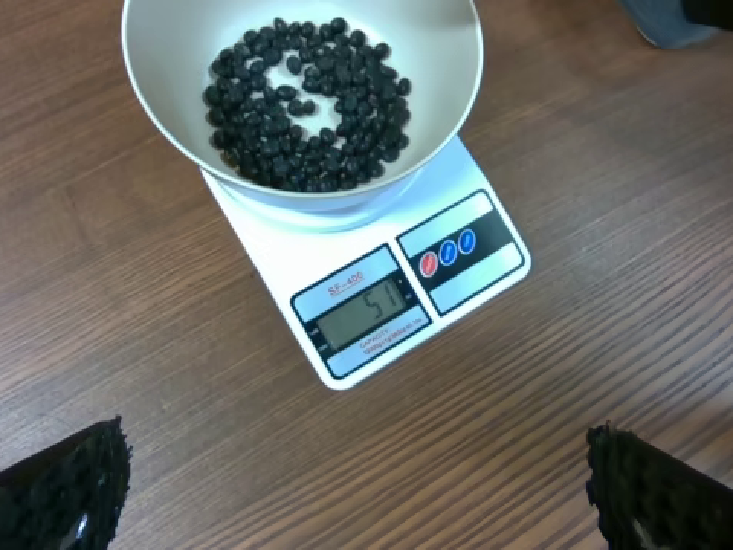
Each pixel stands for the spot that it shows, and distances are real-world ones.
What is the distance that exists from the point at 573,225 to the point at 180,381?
0.899ft

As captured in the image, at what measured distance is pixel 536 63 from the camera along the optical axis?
366 millimetres

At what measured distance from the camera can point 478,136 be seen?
13.63 inches

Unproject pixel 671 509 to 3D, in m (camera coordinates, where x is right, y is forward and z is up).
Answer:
(0.047, 0.075, -0.036)

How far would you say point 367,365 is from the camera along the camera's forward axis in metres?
0.288

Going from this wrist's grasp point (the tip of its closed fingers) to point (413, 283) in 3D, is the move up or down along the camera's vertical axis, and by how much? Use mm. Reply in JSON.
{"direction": "up", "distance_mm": 29}

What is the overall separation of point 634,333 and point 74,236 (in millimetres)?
364

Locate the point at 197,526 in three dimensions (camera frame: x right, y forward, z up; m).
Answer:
(-0.094, 0.274, -0.140)

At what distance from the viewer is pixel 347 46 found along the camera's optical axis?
299mm

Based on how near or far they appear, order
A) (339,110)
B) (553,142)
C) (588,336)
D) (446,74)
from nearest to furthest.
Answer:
(446,74) < (339,110) < (588,336) < (553,142)

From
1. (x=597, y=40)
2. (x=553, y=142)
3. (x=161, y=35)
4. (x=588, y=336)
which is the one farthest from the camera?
(x=597, y=40)

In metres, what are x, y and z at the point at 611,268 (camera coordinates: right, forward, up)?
(0.168, 0.338, 0.005)

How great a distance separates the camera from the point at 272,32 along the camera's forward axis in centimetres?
29.4

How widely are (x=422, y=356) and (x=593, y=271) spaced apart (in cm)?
13.4

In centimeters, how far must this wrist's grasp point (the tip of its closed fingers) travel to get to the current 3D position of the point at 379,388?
21.0

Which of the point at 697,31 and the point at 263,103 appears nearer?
the point at 263,103

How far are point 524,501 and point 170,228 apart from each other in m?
0.274

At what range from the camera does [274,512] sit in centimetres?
28.1

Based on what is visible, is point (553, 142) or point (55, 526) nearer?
point (55, 526)

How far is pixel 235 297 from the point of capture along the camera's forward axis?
30.3cm

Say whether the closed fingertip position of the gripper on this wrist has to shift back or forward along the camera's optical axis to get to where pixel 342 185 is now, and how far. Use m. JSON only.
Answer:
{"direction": "forward", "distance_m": 0.182}

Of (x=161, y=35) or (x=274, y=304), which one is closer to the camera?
(x=161, y=35)

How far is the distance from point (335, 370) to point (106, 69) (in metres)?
0.246

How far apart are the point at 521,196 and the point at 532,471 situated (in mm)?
179

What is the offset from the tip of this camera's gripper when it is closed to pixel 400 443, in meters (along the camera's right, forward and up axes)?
(0.021, 0.202, -0.067)

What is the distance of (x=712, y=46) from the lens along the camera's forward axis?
1.278 ft

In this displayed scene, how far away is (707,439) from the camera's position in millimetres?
321
